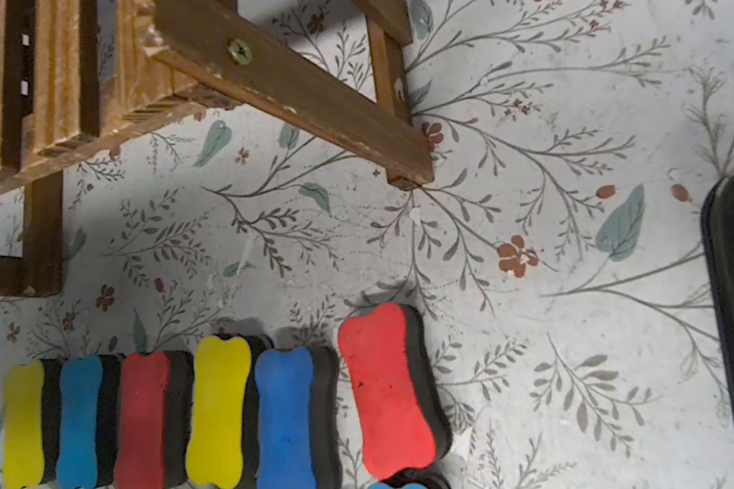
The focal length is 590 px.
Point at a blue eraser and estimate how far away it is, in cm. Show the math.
Position in the image: (298, 479)
Edges: (259, 430), (335, 427)
Apparent size = sqrt((335 - 259)^2 + (430 - 427)^2) = 76 px
Actual size ≈ 3.8 cm
Distance = focal length * actual size / apparent size = 590 * 3.8 / 76 = 29.5 cm
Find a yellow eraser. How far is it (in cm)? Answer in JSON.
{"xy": [221, 449], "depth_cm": 31.1}
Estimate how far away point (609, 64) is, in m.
0.285
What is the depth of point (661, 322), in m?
0.255
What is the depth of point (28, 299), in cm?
43.0
